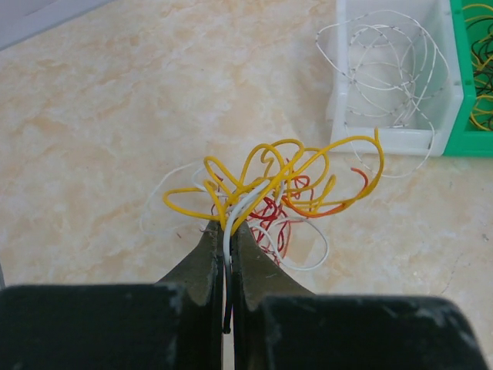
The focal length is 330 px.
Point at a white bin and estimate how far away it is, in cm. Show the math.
Position in the image: (407, 138)
Endpoints: (333, 78), (460, 78)
Span in pixels = 460 - 333 = 127 px
Actual span: about 12.4 cm
Depth = focal length * actual span / span in pixels = 330 * 12.4 / 127 = 32.2 cm
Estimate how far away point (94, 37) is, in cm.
49.4
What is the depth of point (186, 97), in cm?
44.5
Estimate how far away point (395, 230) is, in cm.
36.5
